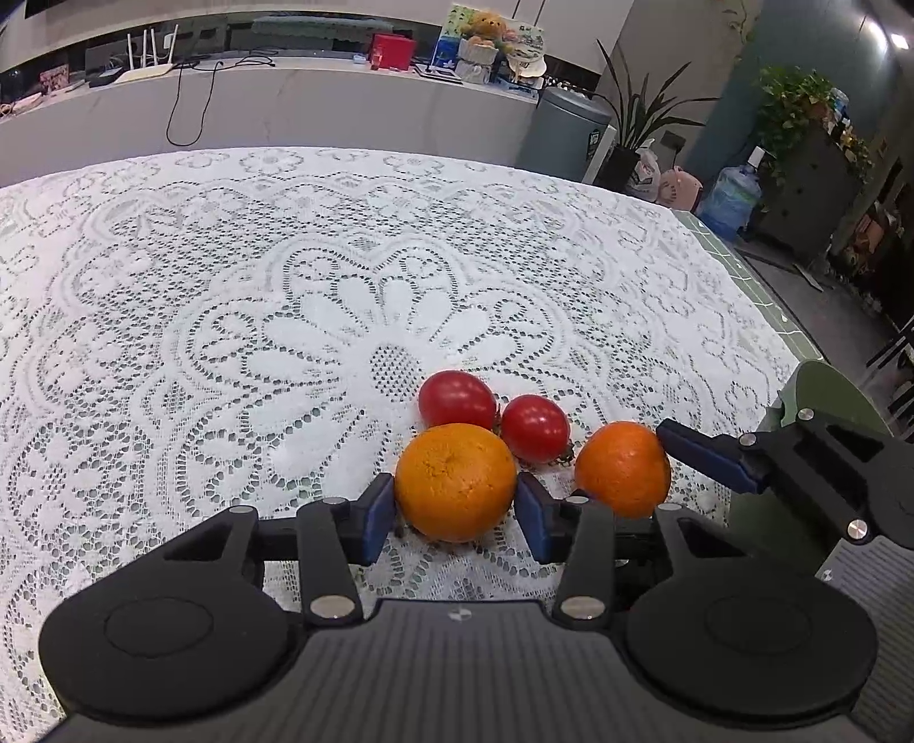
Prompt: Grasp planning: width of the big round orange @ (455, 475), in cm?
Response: 4.1 cm.

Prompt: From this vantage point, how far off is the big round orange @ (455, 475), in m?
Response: 0.137 m.

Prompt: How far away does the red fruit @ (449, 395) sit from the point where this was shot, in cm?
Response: 18.1 cm.

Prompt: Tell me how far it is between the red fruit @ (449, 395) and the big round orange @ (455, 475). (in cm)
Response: 5.0 cm.

